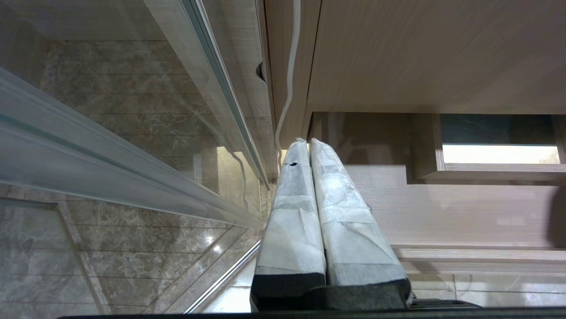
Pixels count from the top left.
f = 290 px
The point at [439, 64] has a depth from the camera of 34.2 cm.
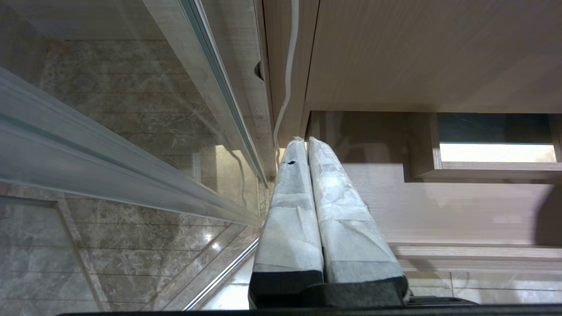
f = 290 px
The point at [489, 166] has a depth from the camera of 56.2 cm.
